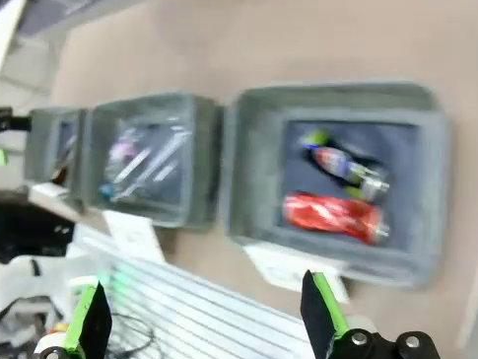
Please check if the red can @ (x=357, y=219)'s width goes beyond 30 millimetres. Yes
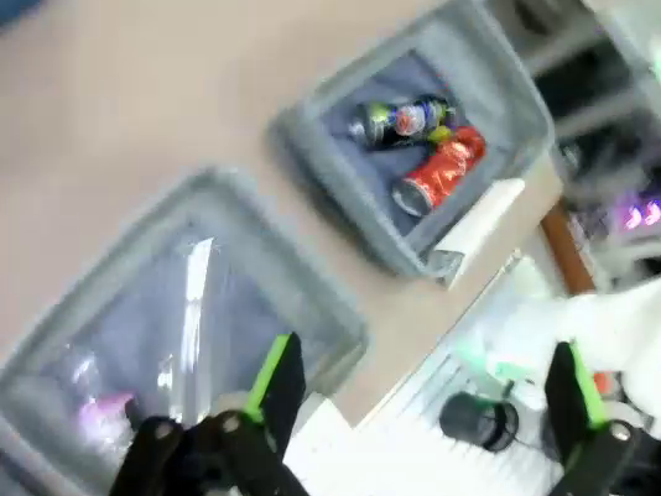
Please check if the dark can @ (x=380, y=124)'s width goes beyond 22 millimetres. Yes
